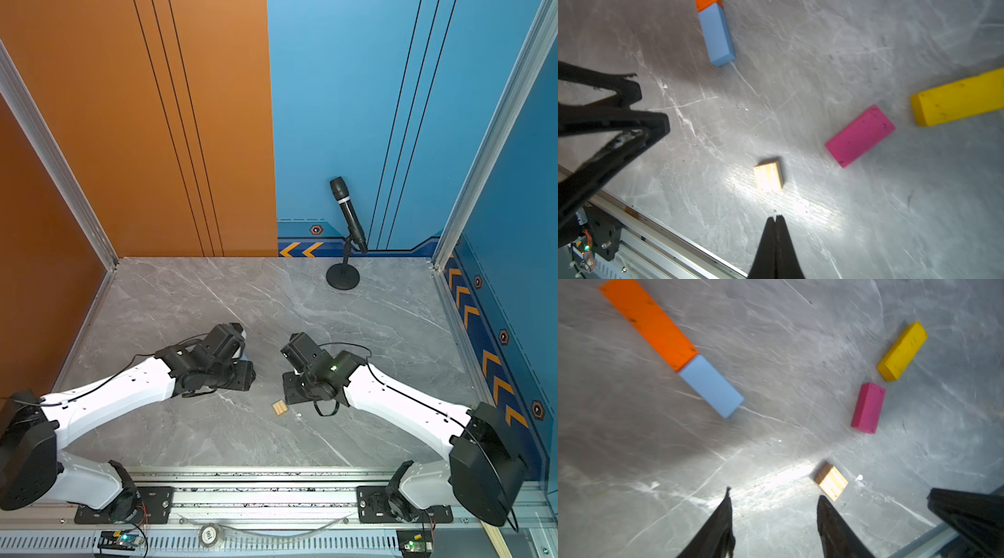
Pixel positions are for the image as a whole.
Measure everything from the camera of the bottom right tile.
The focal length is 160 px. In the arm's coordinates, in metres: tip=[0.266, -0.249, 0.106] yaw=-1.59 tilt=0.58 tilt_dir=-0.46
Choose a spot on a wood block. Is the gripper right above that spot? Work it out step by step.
Wood block: at (831, 481)
Spot straight below the gripper: (755, 466)
Offset right in the picture ≈ 0.091 m
Offset up in the picture ≈ -0.020 m
Picture right, in the arm's axes = (cos(yaw), sin(yaw)) = (cos(-1.59), sin(-1.59)) = (-0.019, -1.000)
Picture up, in the arm's axes = (-sin(yaw), cos(yaw)) = (1.000, -0.019)
Move = offset right · picture right + offset up · picture up = 0.091 · (-0.019, -1.000) + (-0.020) · (1.000, -0.019) = (-0.022, -0.091) m
New position = tip + move = (0.266, -0.249) + (-0.022, -0.091) = (0.244, -0.340) m
Length of the move = √((-0.022)² + (-0.091)²) = 0.094 m
Lined up (within 0.02 m)? 0.094 ≥ 0.02, so no
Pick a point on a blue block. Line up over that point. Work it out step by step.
Blue block: at (711, 386)
Spot straight below the gripper: (755, 466)
Offset right in the picture ≈ -0.047 m
Offset up in the picture ≈ 0.081 m
Picture right, in the arm's axes = (cos(yaw), sin(yaw)) = (cos(-1.59), sin(-1.59)) = (-0.019, -1.000)
Picture up, in the arm's axes = (-sin(yaw), cos(yaw)) = (1.000, -0.019)
Move = offset right · picture right + offset up · picture up = -0.047 · (-0.019, -1.000) + 0.081 · (1.000, -0.019) = (0.082, 0.045) m
New position = tip + move = (0.266, -0.249) + (0.082, 0.045) = (0.348, -0.204) m
Length of the move = √(0.082² + 0.045²) = 0.094 m
Lined up before the move (within 0.02 m)? 0.094 ≥ 0.02, so no
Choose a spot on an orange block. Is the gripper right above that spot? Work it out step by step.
Orange block: at (649, 322)
Spot straight below the gripper: (755, 466)
Offset right in the picture ≈ -0.103 m
Offset up in the picture ≈ 0.134 m
Picture right, in the arm's axes = (cos(yaw), sin(yaw)) = (cos(-1.59), sin(-1.59)) = (-0.019, -1.000)
Picture up, in the arm's axes = (-sin(yaw), cos(yaw)) = (1.000, -0.019)
Move = offset right · picture right + offset up · picture up = -0.103 · (-0.019, -1.000) + 0.134 · (1.000, -0.019) = (0.136, 0.100) m
New position = tip + move = (0.266, -0.249) + (0.136, 0.100) = (0.402, -0.149) m
Length of the move = √(0.136² + 0.100²) = 0.169 m
Lined up (within 0.02 m)? 0.169 ≥ 0.02, so no
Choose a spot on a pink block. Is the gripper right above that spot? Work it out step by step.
Pink block: at (868, 408)
Spot straight below the gripper: (755, 466)
Offset right in the picture ≈ 0.149 m
Offset up in the picture ≈ 0.065 m
Picture right, in the arm's axes = (cos(yaw), sin(yaw)) = (cos(-1.59), sin(-1.59)) = (-0.019, -1.000)
Picture up, in the arm's axes = (-sin(yaw), cos(yaw)) = (1.000, -0.019)
Move = offset right · picture right + offset up · picture up = 0.149 · (-0.019, -1.000) + 0.065 · (1.000, -0.019) = (0.062, -0.150) m
New position = tip + move = (0.266, -0.249) + (0.062, -0.150) = (0.328, -0.399) m
Length of the move = √(0.062² + (-0.150)²) = 0.162 m
Lined up (within 0.02 m)? 0.162 ≥ 0.02, so no
